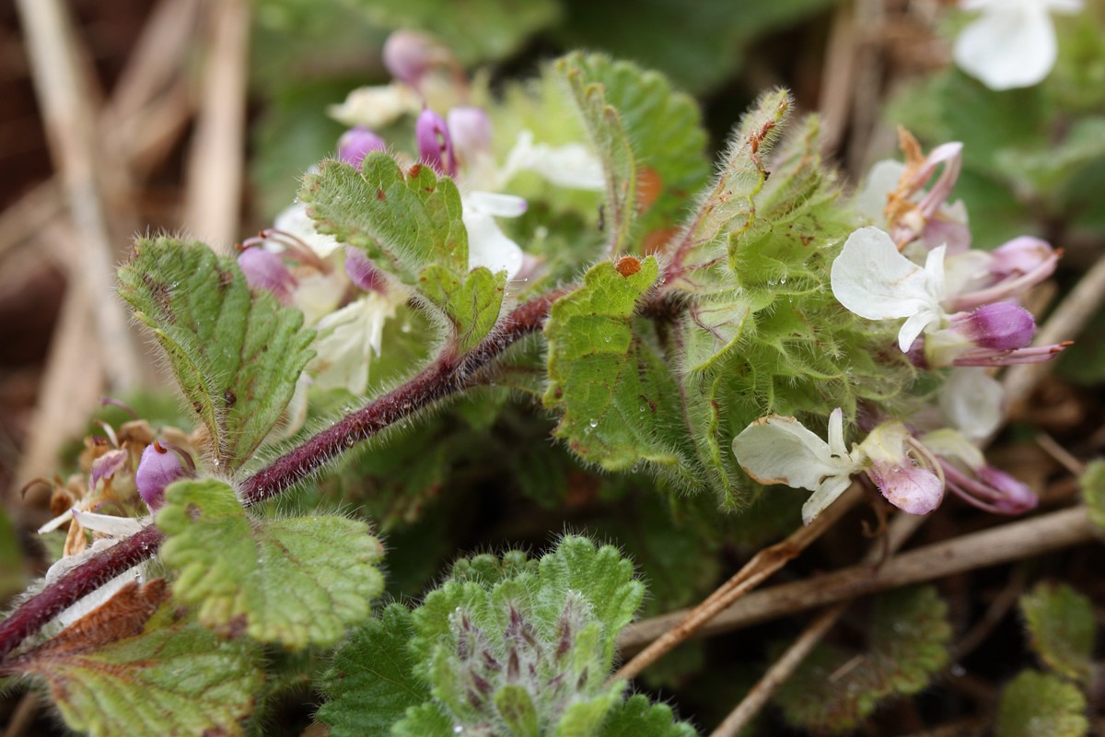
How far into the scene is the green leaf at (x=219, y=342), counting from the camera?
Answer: Somewhere near 13.4 centimeters.
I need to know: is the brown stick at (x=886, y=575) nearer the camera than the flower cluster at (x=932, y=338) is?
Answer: Nope
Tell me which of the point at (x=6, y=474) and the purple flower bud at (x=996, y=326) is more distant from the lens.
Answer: the point at (x=6, y=474)
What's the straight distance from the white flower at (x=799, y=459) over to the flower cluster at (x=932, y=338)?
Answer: Estimated: 1.6 centimeters.
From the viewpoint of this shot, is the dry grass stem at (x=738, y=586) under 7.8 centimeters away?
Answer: Nope
